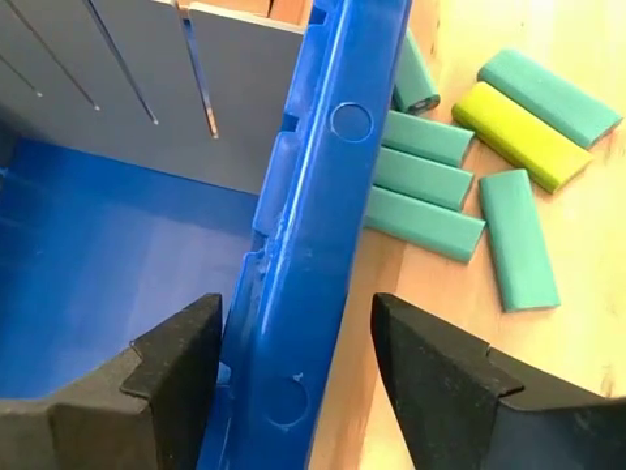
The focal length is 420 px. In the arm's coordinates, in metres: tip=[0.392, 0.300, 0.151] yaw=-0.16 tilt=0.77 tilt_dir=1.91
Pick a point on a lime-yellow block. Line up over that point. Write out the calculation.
Lime-yellow block: pixel (535, 148)
Spot straight below the gripper: (303, 312)
Error right in the image ≈ 0.085 m
Error up in the image ≈ 0.102 m
Image right, in the arm's axes = (cos(yaw), sin(yaw)) = (cos(-0.16), sin(-0.16)) = (0.987, -0.159)
Image up, in the arm's axes = (-sin(yaw), cos(yaw)) = (0.159, 0.987)
Move = error right · image right + error up · image up = 0.085 · (0.987, -0.159) + 0.102 · (0.159, 0.987) = (0.100, 0.087) m
Target = tip + move = (0.392, 0.300) + (0.100, 0.087) = (0.492, 0.387) m
Distance to move = √(0.100² + 0.087²) = 0.133 m
Lined up to begin with (within 0.02 m)? 0.133 ≥ 0.02, so no
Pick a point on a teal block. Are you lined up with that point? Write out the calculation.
Teal block: pixel (517, 240)
Spot straight below the gripper: (303, 312)
Error right in the image ≈ 0.068 m
Error up in the image ≈ 0.051 m
Image right, in the arm's axes = (cos(yaw), sin(yaw)) = (cos(-0.16), sin(-0.16)) = (0.987, -0.159)
Image up, in the arm's axes = (-sin(yaw), cos(yaw)) = (0.159, 0.987)
Move = error right · image right + error up · image up = 0.068 · (0.987, -0.159) + 0.051 · (0.159, 0.987) = (0.075, 0.040) m
Target = tip + move = (0.392, 0.300) + (0.075, 0.040) = (0.467, 0.340) m
Distance to move = √(0.075² + 0.040²) = 0.085 m
Lined up (within 0.02 m)? 0.085 ≥ 0.02, so no
